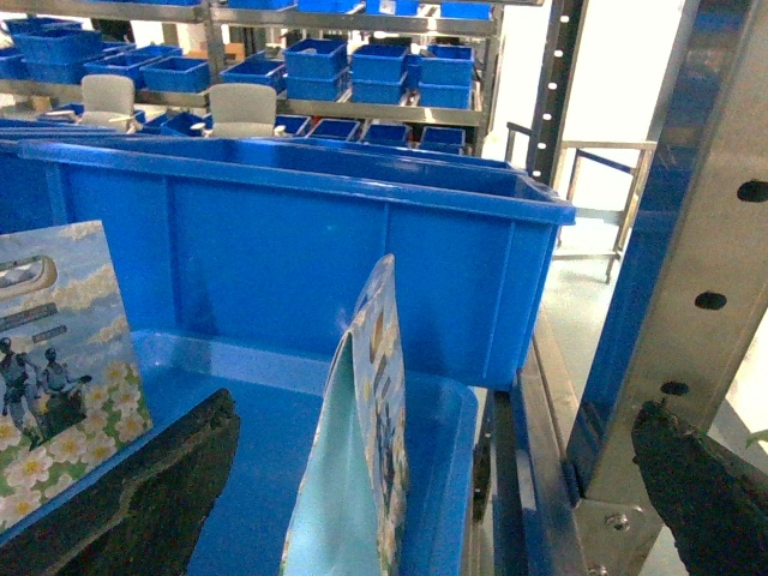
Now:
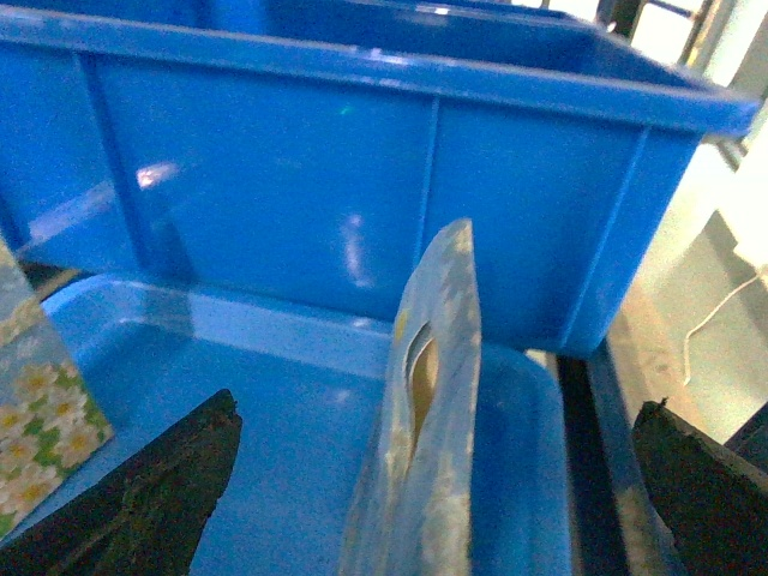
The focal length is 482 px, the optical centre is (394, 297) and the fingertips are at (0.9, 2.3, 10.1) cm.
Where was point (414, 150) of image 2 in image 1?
[375, 238]
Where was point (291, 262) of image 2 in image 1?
[288, 317]
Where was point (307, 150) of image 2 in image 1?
[304, 239]
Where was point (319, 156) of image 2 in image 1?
[312, 243]
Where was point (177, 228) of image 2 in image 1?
[208, 296]
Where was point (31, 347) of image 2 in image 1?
[117, 348]
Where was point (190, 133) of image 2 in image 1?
[226, 229]
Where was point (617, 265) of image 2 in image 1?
[512, 316]
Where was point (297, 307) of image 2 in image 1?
[289, 350]
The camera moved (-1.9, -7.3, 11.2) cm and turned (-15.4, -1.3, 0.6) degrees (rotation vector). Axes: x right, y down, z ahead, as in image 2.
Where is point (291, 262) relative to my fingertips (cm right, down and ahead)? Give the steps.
In image 1: (288, 317)
Lens distortion: small
Corrected for the turn = (288, 317) rotated by (15.4, 1.3, -0.6) degrees = (296, 187)
Disparity in y = 187 − 262 = -75 px
Pixels from centre = 187 − 297 = -110 px
Depth = (focal length × move down − pixels from centre × move ahead) ÷ disparity = (482 × (-7.3) − (-110) × 11.2) ÷ (-75) = (-3518.6 − (-1232)) ÷ (-75) = -2286.6 ÷ (-75) = 30.5 cm
Right of the camera = (x − centre x) × depth ÷ focal length = (291 − 394) × 30.5 ÷ 482 = -6.5 cm
Down from the camera = (y − centre y) × depth ÷ focal length = (262 − 297) × 30.5 ÷ 482 = -2.2 cm
Offset = (right, down, depth) − fingertips = (-6.5, -2.2, 30.5) − (0.9, 2.3, 10.1) = (-7.4, -4.5, 20.4) cm
Between the fingers? no
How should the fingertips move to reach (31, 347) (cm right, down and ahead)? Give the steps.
In image 1: (117, 348)
Lens distortion: small
Corrected for the turn = (117, 348) rotated by (15.4, 1.3, -0.6) degrees = (129, 221)
Disparity in y = 221 − 347 = -126 px
Pixels from centre = 221 − 297 = -76 px
Depth = (focal length × move down − pixels from centre × move ahead) ÷ disparity = (482 × (-7.3) − (-76) × 11.2) ÷ (-126) = (-3518.6 − (-851.2)) ÷ (-126) = -2667.4 ÷ (-126) = 21.2 cm
Right of the camera ≈ -16.2 cm
Down from the camera ≈ 2.2 cm
Offset = (right, down, depth) − fingertips = (-16.2, 2.2, 21.2) − (0.9, 2.3, 10.1) = (-17.1, -0.1, 11.1) cm
Between the fingers? no
